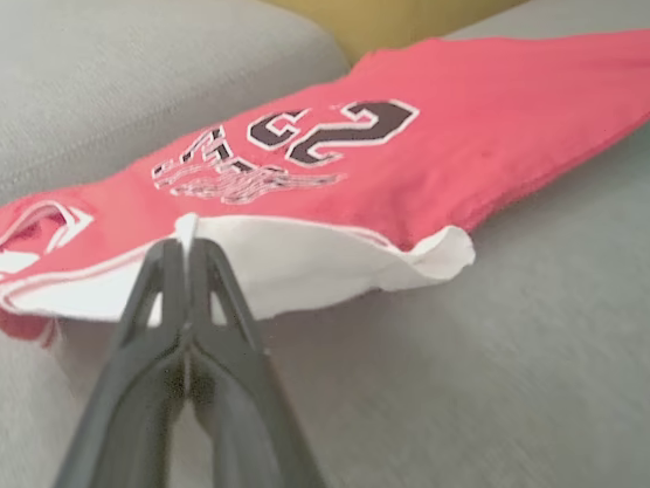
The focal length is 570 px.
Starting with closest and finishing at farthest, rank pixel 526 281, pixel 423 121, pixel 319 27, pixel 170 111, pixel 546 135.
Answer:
1. pixel 526 281
2. pixel 546 135
3. pixel 423 121
4. pixel 170 111
5. pixel 319 27

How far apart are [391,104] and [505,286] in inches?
6.56

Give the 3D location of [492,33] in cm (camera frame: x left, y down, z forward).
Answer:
(-14.5, -18.7, 54.2)

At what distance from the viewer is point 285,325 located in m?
0.264

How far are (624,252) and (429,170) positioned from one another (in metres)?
0.094

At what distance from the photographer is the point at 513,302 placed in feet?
0.900

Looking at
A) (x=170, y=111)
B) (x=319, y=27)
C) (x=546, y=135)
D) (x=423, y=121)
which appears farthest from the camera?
(x=319, y=27)

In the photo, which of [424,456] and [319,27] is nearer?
[424,456]

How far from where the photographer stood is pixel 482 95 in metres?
0.388

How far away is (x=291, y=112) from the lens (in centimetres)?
41.2

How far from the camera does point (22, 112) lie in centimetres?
50.4

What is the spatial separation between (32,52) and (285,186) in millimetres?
452

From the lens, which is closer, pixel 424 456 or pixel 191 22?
pixel 424 456

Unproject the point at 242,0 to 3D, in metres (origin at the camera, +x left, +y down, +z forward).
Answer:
(0.106, -0.324, 0.740)

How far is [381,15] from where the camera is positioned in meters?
0.692

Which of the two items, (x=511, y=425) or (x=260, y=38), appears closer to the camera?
(x=511, y=425)

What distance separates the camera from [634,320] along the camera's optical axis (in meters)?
0.268

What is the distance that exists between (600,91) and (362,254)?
24.9 cm

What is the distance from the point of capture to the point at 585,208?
321mm

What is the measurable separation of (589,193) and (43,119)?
44.5 centimetres

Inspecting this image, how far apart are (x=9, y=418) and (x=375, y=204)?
0.643 feet

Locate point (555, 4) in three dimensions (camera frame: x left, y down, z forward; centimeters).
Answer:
(-21.8, -23.2, 59.9)

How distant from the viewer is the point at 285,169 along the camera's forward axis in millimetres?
354
